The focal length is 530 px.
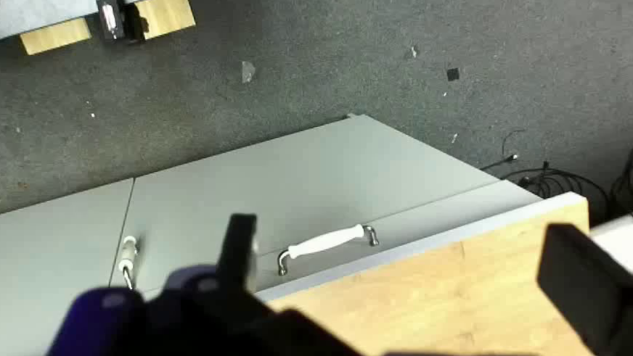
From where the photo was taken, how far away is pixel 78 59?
51.38 inches

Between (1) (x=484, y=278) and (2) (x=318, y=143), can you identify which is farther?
(2) (x=318, y=143)

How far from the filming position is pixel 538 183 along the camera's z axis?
1.716 meters

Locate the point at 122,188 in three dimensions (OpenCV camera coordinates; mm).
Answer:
(-498, 26, 1340)

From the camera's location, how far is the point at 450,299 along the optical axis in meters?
0.695

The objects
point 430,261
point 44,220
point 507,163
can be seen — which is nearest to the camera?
point 430,261

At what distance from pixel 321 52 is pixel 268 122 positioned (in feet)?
0.774

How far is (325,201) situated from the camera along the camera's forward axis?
3.079 feet

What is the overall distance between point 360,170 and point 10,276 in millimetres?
678

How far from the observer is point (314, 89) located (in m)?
1.468

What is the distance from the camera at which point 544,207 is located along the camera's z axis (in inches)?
27.78

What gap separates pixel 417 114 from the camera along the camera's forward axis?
1.562m

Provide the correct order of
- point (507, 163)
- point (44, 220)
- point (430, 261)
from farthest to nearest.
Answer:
point (507, 163) > point (44, 220) > point (430, 261)

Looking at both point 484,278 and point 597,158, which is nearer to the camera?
point 484,278

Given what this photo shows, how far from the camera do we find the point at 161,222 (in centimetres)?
103.4

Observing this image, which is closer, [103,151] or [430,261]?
[430,261]

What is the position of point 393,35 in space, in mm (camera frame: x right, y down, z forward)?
(210, -389, 1478)

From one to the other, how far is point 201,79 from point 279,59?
213 mm

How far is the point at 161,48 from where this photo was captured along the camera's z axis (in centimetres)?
134.6

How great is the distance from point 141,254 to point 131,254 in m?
0.016

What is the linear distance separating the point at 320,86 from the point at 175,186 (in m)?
0.496

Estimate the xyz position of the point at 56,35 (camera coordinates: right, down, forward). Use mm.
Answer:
(-524, -287, 1056)

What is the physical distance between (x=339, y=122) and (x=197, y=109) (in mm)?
384
